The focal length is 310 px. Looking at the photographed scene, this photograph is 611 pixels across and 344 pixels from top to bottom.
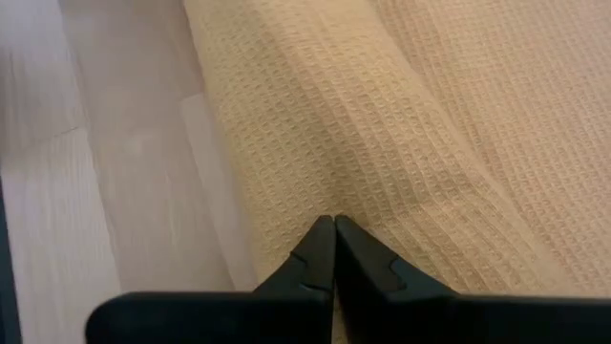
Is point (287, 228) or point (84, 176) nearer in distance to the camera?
point (287, 228)

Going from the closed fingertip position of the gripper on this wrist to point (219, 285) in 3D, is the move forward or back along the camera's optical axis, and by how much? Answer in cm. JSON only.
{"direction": "forward", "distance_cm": 2.4}

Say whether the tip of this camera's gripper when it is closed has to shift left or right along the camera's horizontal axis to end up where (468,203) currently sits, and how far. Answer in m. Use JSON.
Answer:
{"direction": "right", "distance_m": 0.045}

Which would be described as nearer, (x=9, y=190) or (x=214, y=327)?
(x=214, y=327)

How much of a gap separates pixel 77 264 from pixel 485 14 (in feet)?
0.763

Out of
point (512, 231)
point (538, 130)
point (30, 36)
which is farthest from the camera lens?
point (30, 36)

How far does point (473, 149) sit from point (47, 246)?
0.201m

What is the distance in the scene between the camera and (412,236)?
10.2cm

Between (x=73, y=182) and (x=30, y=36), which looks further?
(x=30, y=36)

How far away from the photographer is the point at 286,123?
11.4 centimetres

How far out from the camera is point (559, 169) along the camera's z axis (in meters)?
0.137

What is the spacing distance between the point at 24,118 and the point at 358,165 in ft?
0.572

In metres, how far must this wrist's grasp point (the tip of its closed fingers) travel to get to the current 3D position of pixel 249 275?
0.049

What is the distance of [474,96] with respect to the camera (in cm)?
14.7

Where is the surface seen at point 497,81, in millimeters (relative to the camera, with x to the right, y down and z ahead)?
(93, -45, 149)

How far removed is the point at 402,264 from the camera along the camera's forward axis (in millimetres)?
70

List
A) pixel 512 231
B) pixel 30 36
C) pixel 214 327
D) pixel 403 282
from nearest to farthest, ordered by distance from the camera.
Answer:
pixel 214 327 < pixel 403 282 < pixel 512 231 < pixel 30 36

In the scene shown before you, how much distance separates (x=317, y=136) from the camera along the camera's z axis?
110 mm

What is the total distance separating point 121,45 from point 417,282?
0.609 ft

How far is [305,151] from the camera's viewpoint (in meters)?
0.112

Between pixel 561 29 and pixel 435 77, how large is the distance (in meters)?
0.071

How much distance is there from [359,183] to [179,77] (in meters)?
0.113

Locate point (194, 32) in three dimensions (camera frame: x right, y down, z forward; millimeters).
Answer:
(-50, -63, 136)

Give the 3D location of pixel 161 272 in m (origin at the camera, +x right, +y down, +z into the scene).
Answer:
(-0.064, 0.044, 0.135)

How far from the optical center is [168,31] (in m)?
0.167

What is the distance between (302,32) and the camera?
116mm

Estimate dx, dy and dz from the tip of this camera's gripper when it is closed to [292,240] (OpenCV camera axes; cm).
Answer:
(-1.6, 0.5, 0.1)
